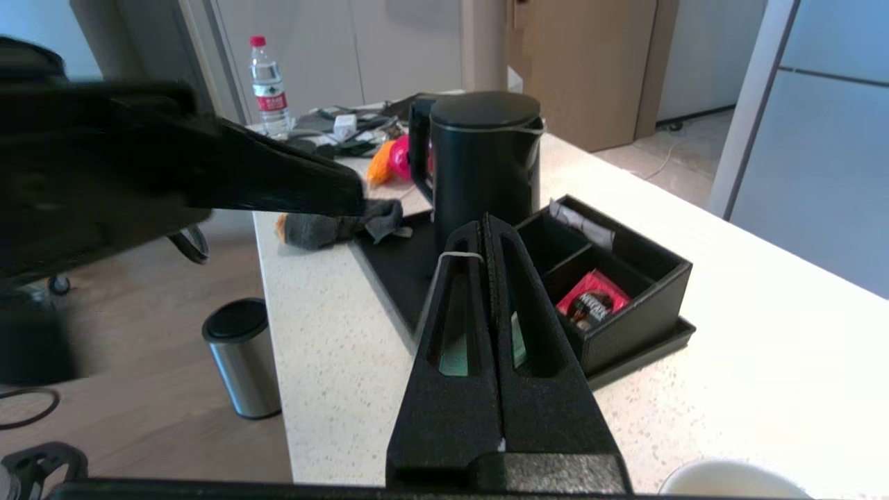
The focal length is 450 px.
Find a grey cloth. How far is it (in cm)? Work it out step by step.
Pixel: (313, 231)
Edge pixels: (284, 236), (402, 216)
Apparent size = sqrt((402 - 284)**2 + (236 - 216)**2) = 120 px
Real size ~ 16.3 cm
Depth = focal length * real size / apparent size = 450 * 16.3 / 120 = 61.1 cm
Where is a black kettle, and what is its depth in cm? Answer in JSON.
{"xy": [483, 129], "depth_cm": 43.8}
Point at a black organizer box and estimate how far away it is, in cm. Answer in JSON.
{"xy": [643, 332], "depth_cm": 39.3}
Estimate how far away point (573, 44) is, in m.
2.531
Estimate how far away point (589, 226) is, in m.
0.439
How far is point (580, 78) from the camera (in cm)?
265.0
